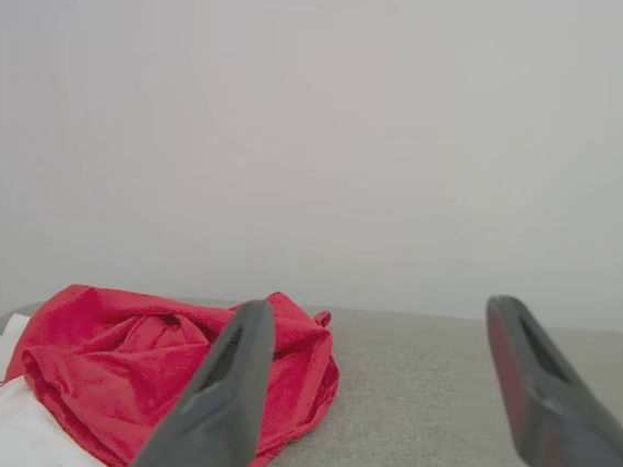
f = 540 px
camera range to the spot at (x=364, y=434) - 13.1 inches
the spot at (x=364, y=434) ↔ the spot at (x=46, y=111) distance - 18.9 inches
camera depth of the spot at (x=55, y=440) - 10.5 inches
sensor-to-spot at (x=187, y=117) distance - 23.4 inches
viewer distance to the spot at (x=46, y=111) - 23.5 inches
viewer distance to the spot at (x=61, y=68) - 22.8 inches
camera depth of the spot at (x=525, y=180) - 24.1 inches
